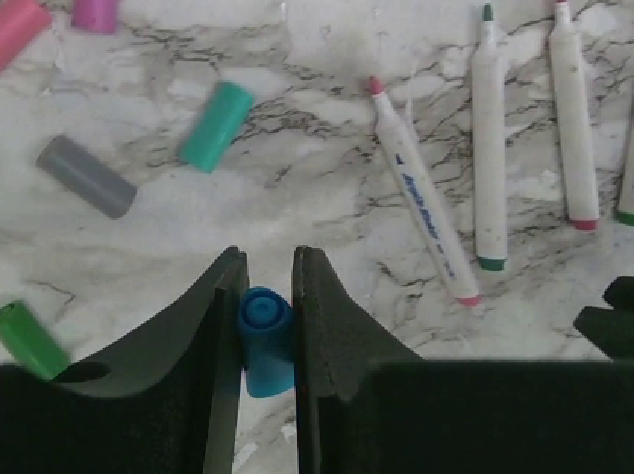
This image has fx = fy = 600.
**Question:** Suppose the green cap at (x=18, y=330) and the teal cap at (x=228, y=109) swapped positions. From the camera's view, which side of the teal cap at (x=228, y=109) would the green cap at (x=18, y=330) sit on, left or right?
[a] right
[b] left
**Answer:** a

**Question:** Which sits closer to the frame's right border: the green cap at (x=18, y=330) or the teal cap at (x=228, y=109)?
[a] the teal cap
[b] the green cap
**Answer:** a

